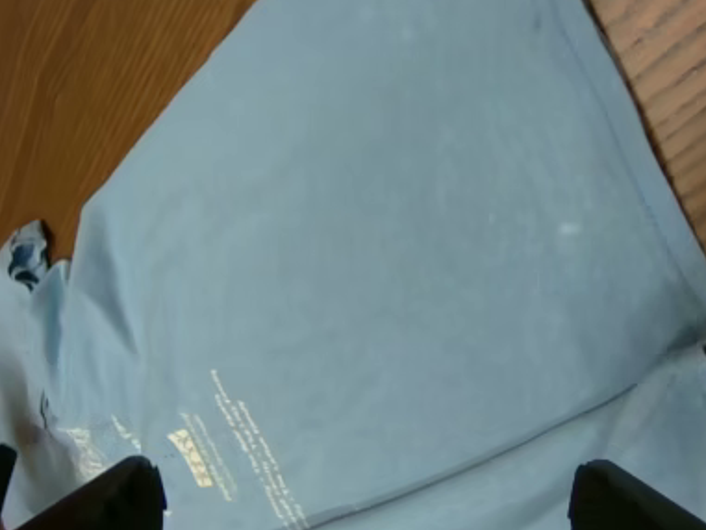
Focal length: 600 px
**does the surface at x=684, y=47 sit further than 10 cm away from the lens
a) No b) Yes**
b)

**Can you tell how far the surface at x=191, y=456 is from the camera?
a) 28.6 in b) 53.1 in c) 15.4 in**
c)

